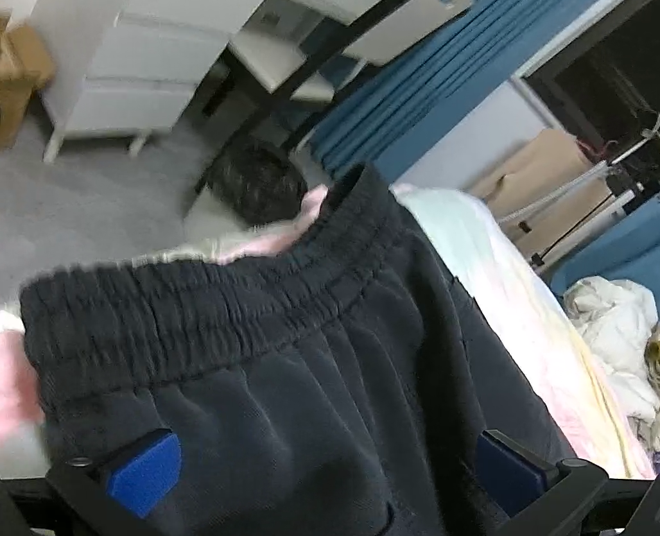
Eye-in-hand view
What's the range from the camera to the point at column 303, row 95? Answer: Measured from the camera, the point at column 303, row 95 is 136.3 cm away.
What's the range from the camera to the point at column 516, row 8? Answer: Measured from the camera, the point at column 516, row 8 is 159.1 cm away.
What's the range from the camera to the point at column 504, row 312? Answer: Measured from the camera, the point at column 504, row 312 is 65.8 cm away.
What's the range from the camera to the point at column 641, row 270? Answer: Measured from the camera, the point at column 641, row 270 is 157.0 cm away.
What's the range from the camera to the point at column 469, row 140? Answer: Measured from the camera, the point at column 469, row 140 is 189.0 cm away.
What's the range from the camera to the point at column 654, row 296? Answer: Measured from the camera, the point at column 654, row 296 is 156.4 cm away.
